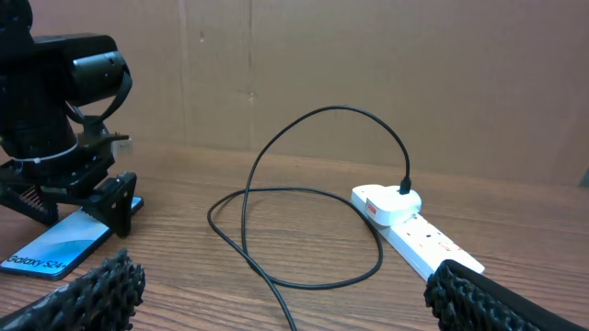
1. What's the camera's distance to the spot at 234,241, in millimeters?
386 millimeters
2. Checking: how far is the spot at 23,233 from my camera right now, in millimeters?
379 millimeters
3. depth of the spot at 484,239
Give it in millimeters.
413 millimeters
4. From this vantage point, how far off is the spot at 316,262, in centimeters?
35.8 centimeters
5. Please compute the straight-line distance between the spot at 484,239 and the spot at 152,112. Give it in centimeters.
66.6 centimeters
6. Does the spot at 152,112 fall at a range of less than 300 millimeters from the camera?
no
